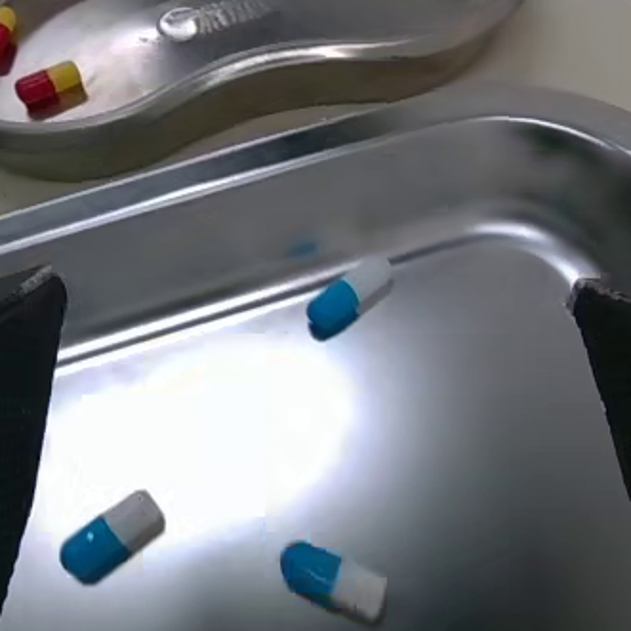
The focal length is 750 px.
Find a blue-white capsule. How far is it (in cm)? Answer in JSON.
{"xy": [115, 536], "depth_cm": 15.1}
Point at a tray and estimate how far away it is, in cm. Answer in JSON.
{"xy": [203, 18], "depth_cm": 24.1}
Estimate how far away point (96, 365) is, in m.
0.174
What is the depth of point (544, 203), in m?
0.174
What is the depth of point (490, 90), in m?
0.178
